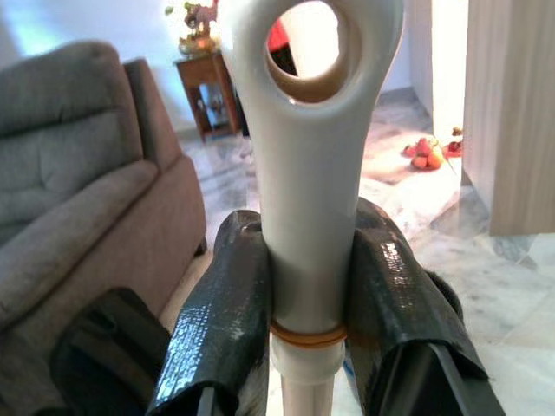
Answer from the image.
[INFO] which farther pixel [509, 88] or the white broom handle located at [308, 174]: Pixel [509, 88]
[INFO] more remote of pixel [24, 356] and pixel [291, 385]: Pixel [24, 356]
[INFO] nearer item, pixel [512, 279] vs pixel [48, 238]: Pixel [48, 238]
